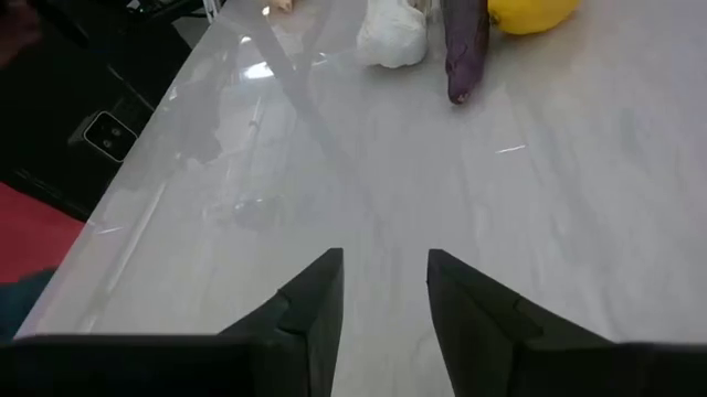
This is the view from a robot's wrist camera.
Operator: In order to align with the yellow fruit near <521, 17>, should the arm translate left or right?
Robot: I'm going with right.
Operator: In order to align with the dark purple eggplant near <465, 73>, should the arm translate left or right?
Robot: I'm going with right.
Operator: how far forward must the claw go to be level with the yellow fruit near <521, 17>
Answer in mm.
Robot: Something like 153 mm.
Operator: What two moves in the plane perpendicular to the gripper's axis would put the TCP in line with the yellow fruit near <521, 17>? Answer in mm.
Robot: You'd move 94 mm to the right and 86 mm up.
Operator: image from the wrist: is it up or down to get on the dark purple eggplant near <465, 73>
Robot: Camera frame says up.
